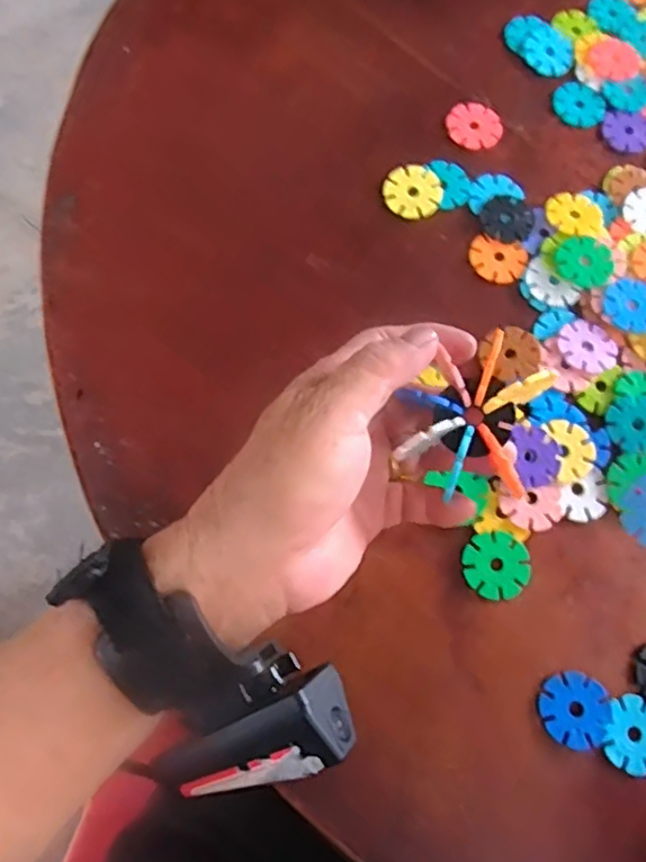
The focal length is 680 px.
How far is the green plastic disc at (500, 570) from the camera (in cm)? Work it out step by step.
Edge pixels: (460, 566), (531, 566)
Actual size ~ 3.4 cm
Size in pixels = 531 - 460 = 71 px
Depth = focal length * actual size / size in pixels = 680 * 3.4 / 71 = 32.6 cm
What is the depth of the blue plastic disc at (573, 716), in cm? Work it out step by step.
Edge pixels: (573, 671), (573, 750)
Actual size ~ 3.6 cm
Size in pixels = 750 - 671 = 79 px
Depth = focal length * actual size / size in pixels = 680 * 3.6 / 79 = 31.0 cm
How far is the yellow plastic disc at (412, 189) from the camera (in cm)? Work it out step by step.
Edge pixels: (381, 192), (444, 192)
Actual size ~ 3.7 cm
Size in pixels = 444 - 381 = 63 px
Depth = focal length * actual size / size in pixels = 680 * 3.7 / 63 = 39.9 cm
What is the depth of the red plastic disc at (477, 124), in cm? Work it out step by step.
Edge pixels: (444, 126), (503, 126)
Actual size ~ 3.6 cm
Size in pixels = 503 - 444 = 59 px
Depth = focal length * actual size / size in pixels = 680 * 3.6 / 59 = 41.5 cm
